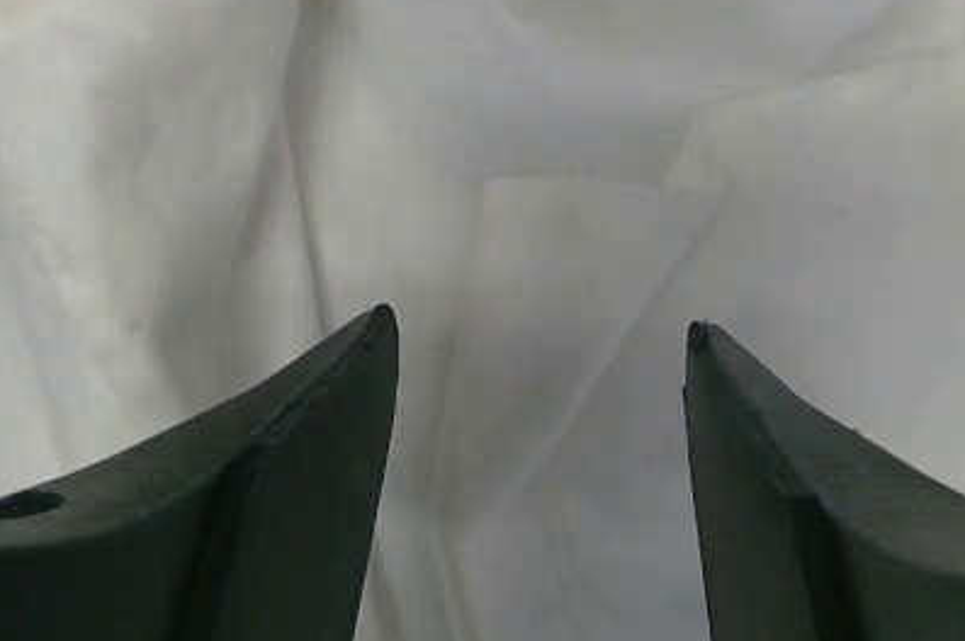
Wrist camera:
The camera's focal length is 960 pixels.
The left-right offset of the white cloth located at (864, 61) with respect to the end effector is 0.067 m right.
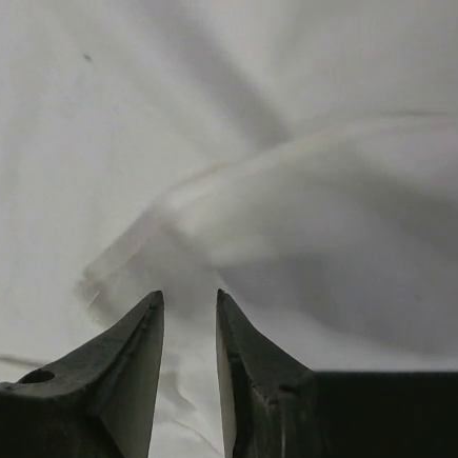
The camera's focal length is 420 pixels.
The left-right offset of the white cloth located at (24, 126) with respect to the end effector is 0.072 m left.
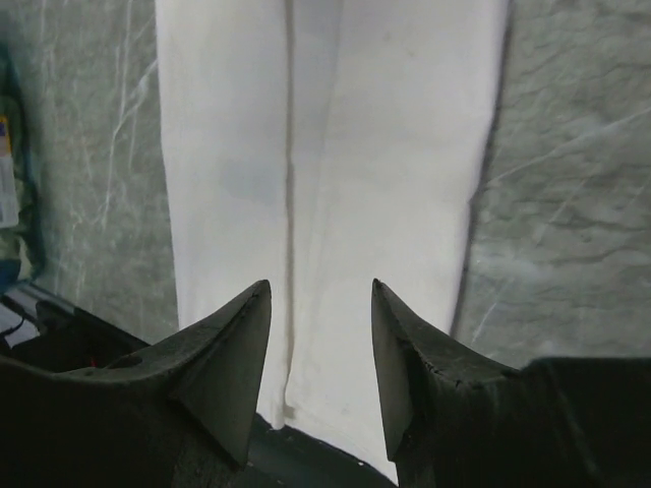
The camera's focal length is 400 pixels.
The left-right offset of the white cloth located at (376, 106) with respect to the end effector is 0.030 m right.
